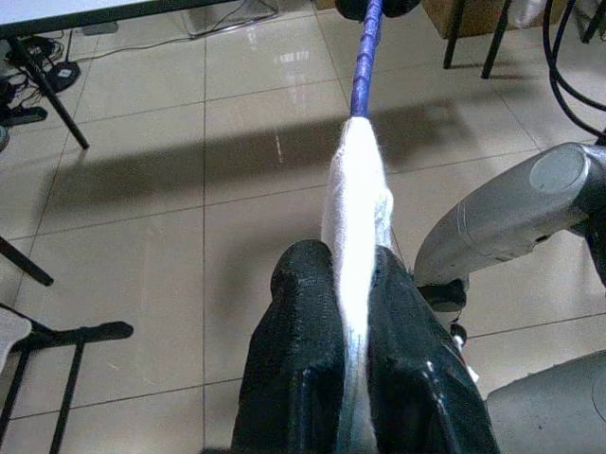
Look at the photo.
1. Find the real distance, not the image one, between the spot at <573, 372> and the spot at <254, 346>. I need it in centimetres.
35.5 centimetres
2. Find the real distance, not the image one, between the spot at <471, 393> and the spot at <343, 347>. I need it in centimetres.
2.1 centimetres
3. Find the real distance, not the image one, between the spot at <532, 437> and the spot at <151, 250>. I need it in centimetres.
101.5 centimetres
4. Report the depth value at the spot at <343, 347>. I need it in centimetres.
6.3 centimetres
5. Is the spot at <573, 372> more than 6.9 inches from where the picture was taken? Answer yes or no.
yes
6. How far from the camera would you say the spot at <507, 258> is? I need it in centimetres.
48.3 centimetres
